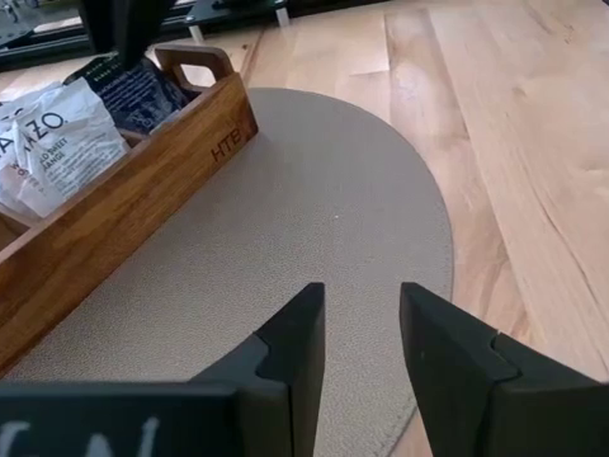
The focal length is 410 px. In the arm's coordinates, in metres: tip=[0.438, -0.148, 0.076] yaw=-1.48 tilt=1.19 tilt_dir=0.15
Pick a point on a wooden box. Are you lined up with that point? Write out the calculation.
Wooden box: at (9, 271)
Going straight down, the gripper lands at: (381, 422)
Gap right in the image ~ -0.162 m
Gap up in the image ~ 0.059 m
Image right, in the arm's axes = (cos(yaw), sin(yaw)) = (cos(-1.48), sin(-1.48)) = (0.091, -0.996)
Image up, in the arm's axes = (-sin(yaw), cos(yaw)) = (0.996, 0.091)
Move = gap right * image right + gap up * image up = -0.162 * (0.091, -0.996) + 0.059 * (0.996, 0.091) = (0.044, 0.167) m
Goal = tip + move = (0.438, -0.148) + (0.044, 0.167) = (0.482, 0.019) m
Distance to move = sqrt(0.044**2 + 0.167**2) = 0.173 m
Lined up (within 0.02 m)? 0.173 >= 0.02, so no
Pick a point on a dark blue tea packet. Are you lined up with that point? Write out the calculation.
Dark blue tea packet: at (141, 97)
Going straight down, the gripper lands at: (381, 422)
Gap right in the image ~ -0.144 m
Gap up in the image ~ 0.208 m
Image right, in the arm's axes = (cos(yaw), sin(yaw)) = (cos(-1.48), sin(-1.48)) = (0.091, -0.996)
Image up, in the arm's axes = (-sin(yaw), cos(yaw)) = (0.996, 0.091)
Move = gap right * image right + gap up * image up = -0.144 * (0.091, -0.996) + 0.208 * (0.996, 0.091) = (0.194, 0.162) m
Goal = tip + move = (0.438, -0.148) + (0.194, 0.162) = (0.632, 0.014) m
Distance to move = sqrt(0.194**2 + 0.162**2) = 0.253 m
Lined up (within 0.02 m)? 0.253 >= 0.02, so no
